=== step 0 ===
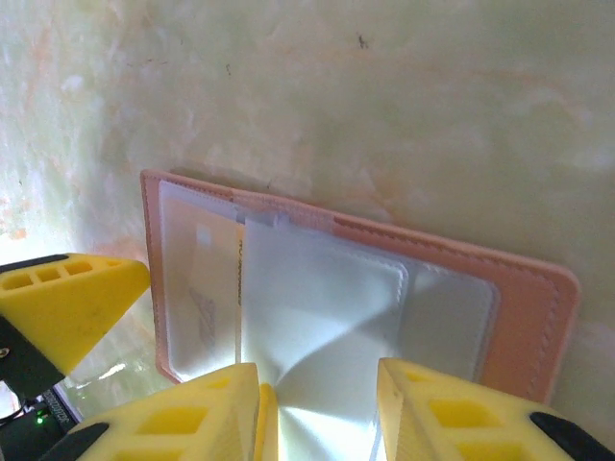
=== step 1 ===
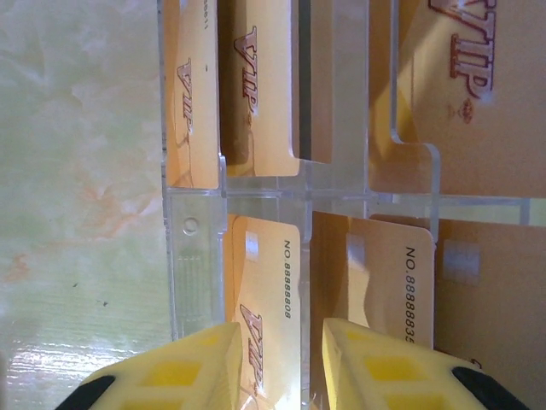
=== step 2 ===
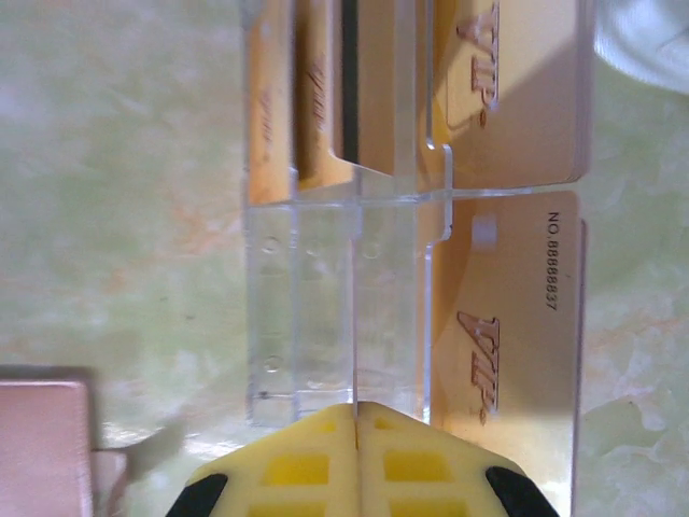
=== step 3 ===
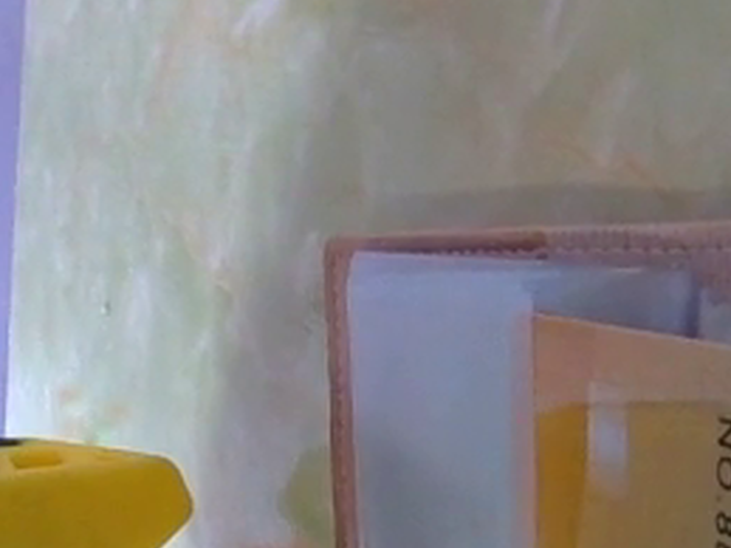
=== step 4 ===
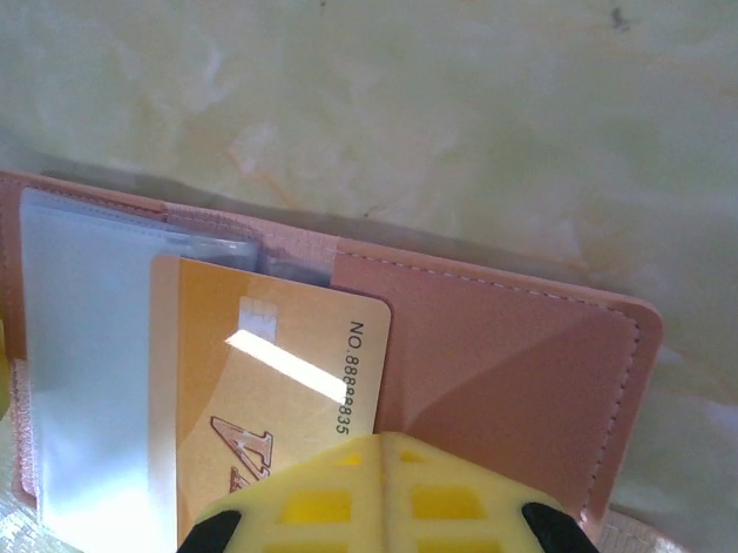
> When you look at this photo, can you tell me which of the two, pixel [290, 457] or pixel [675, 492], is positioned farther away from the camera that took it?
pixel [290, 457]
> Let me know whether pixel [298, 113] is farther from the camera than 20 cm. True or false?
false
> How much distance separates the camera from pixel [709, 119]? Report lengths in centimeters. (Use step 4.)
7.0 cm
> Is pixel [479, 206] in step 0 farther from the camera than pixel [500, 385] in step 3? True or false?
false
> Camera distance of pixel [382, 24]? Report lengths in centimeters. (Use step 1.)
9.5 cm
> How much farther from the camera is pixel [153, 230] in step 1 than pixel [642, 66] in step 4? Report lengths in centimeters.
9.2 cm
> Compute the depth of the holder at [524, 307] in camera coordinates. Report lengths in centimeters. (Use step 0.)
8.3 cm
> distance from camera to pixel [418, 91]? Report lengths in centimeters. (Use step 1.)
8.9 cm
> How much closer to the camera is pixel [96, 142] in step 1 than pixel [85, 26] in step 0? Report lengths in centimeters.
2.8 cm
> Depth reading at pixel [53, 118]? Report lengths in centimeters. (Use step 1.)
15.5 cm
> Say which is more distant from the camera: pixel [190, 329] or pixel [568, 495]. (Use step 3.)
pixel [190, 329]
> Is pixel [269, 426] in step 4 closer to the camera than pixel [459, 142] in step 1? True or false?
false
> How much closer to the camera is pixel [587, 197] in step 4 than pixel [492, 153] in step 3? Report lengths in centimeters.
8.0 cm
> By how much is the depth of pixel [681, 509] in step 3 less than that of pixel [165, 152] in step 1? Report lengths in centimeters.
7.4 cm
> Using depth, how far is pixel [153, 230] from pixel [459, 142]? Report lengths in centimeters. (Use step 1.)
13.7 cm
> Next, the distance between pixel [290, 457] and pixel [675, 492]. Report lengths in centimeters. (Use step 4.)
7.6 cm
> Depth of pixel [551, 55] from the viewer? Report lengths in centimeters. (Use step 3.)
14.5 cm
